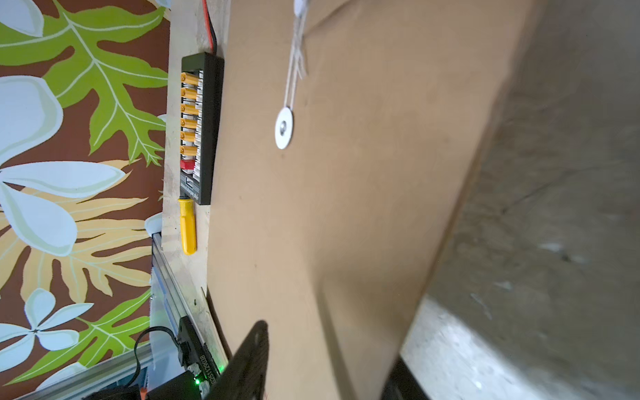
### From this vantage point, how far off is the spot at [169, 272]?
That's 41.8 centimetres.

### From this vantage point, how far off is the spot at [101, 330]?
That's 47.8 centimetres.

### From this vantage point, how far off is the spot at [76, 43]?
That's 30.9 centimetres.

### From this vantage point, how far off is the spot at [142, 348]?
That's 55.9 centimetres.

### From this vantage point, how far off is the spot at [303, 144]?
That's 14.1 centimetres.

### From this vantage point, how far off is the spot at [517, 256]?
That's 8.9 centimetres.

